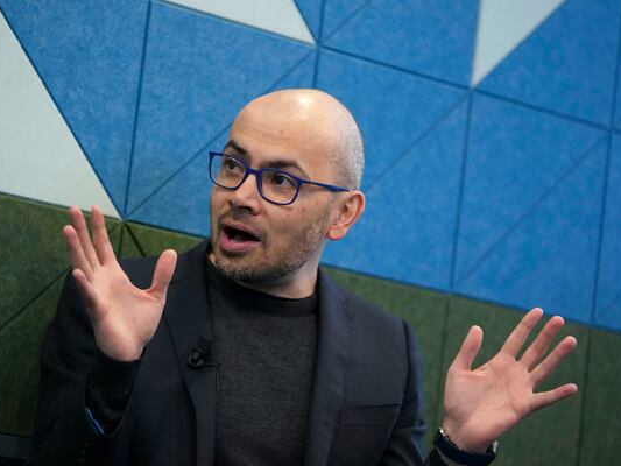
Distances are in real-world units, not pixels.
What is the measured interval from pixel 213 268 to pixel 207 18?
0.74 meters

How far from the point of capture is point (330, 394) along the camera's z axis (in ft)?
7.02

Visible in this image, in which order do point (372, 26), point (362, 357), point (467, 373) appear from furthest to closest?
point (372, 26) → point (362, 357) → point (467, 373)

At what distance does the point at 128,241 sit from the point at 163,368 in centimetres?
50

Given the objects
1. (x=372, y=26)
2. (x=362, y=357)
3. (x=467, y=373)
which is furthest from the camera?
(x=372, y=26)

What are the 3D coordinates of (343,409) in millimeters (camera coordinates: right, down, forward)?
(81, 440, 2166)

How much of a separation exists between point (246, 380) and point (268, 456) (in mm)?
187

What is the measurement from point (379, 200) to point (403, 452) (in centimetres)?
82

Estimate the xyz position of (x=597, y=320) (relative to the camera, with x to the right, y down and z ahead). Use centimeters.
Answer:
(102, 31, 308)

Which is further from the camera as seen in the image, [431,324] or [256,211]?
[431,324]

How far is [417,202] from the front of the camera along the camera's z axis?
2788 millimetres

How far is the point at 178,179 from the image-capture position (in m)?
2.47

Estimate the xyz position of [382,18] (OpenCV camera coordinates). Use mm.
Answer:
(227, -676, 2734)

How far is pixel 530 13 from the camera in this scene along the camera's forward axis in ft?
9.81

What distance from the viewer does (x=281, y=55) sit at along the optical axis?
2578 millimetres

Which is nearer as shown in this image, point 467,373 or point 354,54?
point 467,373

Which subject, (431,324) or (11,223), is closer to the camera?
(11,223)

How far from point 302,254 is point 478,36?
114cm

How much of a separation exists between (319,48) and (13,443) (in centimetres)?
141

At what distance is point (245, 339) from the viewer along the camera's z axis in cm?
216

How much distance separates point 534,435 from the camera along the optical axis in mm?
2966

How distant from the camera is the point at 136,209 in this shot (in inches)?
95.0

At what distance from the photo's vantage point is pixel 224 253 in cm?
213
